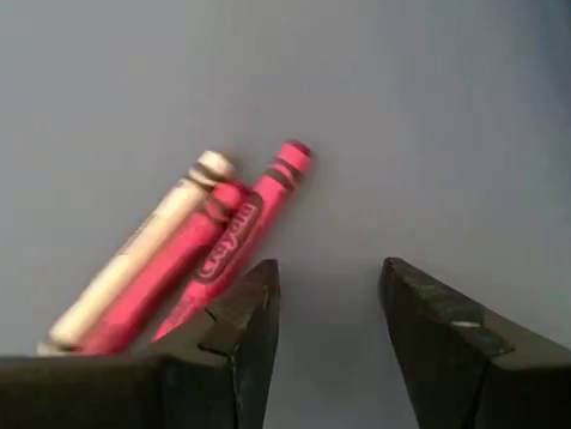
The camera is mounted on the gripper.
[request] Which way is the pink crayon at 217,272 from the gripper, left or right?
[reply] left
